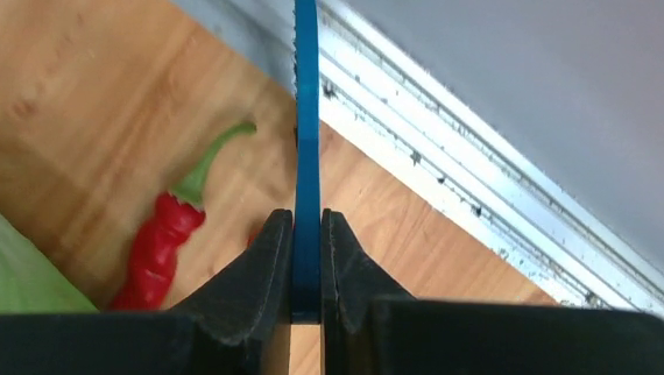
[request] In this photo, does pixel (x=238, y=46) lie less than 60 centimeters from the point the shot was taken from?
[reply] yes
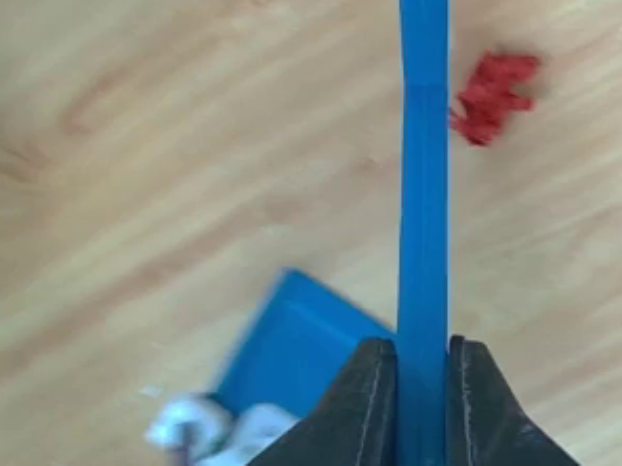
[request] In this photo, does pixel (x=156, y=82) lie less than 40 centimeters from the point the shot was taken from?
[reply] no
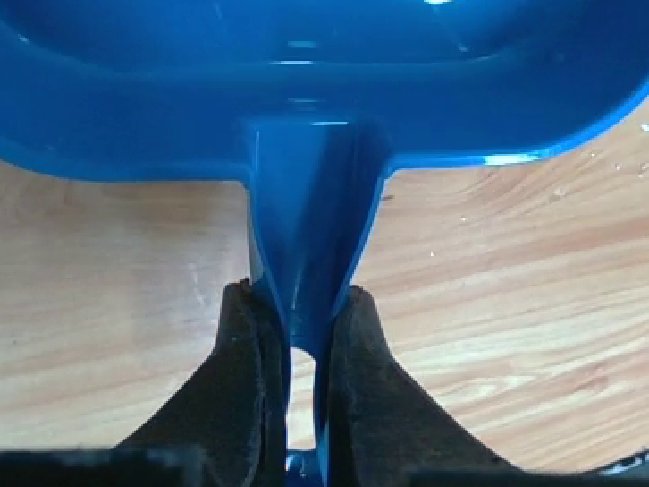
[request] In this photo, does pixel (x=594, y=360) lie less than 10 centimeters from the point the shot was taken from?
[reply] no
